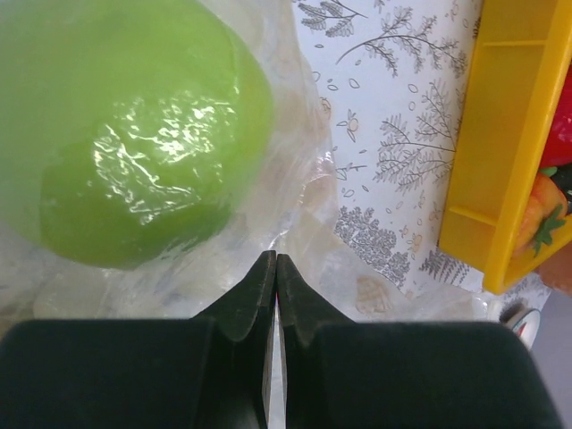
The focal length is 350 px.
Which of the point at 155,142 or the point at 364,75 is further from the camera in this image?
the point at 364,75

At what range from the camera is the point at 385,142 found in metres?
0.231

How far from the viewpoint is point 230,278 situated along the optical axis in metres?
0.194

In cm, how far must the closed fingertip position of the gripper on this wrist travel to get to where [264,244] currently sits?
5.1

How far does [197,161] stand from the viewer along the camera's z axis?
0.092m

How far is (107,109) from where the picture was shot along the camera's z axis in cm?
8.1

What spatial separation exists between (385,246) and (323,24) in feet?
0.546

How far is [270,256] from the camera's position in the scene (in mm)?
137

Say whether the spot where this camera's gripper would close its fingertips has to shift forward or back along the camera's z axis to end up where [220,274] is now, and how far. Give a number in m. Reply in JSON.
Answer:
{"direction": "forward", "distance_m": 0.040}

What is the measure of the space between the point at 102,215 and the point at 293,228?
13.5cm

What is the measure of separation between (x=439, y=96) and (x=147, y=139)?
0.229 m

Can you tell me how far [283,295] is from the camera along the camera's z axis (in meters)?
0.097

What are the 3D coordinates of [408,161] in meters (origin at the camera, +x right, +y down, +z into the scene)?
(0.094, -0.041, 0.254)

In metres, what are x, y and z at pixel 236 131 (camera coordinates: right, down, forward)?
(-0.012, -0.024, 0.097)

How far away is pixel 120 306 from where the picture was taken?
162 millimetres

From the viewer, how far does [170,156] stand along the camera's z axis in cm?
8.8

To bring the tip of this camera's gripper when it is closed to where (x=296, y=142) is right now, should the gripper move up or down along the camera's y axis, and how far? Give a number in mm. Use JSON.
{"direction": "up", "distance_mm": 58}

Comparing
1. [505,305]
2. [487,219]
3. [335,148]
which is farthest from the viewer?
[505,305]

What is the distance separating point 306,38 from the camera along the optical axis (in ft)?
0.560

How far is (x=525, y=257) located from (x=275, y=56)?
26.0 centimetres

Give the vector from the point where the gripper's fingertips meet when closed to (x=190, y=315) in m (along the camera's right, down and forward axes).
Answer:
(-0.046, 0.034, 0.038)

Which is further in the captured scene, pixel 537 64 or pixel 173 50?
pixel 537 64

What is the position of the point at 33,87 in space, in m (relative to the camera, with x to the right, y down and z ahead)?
(-0.055, -0.029, 0.078)

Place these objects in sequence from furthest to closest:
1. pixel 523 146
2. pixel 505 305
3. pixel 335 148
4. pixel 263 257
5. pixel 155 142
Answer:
pixel 505 305
pixel 523 146
pixel 335 148
pixel 263 257
pixel 155 142

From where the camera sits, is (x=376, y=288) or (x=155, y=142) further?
(x=376, y=288)

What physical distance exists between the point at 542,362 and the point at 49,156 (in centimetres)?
89.9

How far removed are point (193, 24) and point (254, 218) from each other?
0.110 metres
